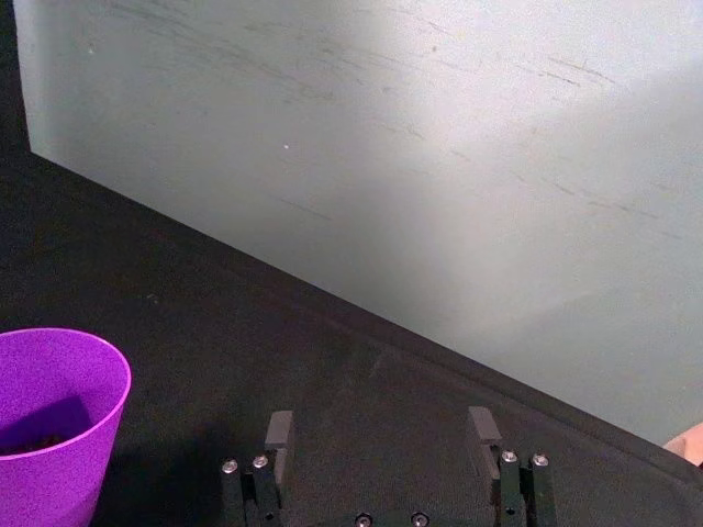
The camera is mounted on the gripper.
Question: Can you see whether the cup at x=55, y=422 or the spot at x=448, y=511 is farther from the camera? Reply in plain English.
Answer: Looks like the spot at x=448, y=511.

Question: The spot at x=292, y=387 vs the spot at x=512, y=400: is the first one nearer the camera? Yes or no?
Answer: yes

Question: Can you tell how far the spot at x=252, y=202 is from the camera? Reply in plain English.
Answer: Close to 774 mm.

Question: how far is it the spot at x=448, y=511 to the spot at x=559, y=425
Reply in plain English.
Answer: They're about 149 mm apart.

